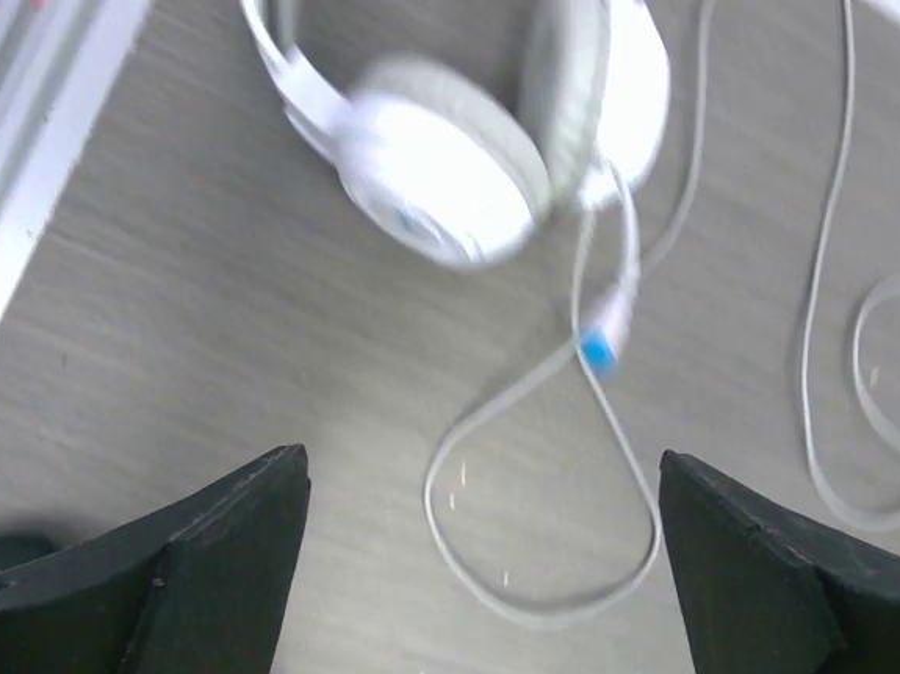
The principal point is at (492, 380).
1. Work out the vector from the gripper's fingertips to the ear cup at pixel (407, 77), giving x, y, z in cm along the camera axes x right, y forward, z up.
[-3.2, 12.5, 14.1]
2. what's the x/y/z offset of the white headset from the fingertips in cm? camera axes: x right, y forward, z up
[-1.2, 12.5, 10.2]
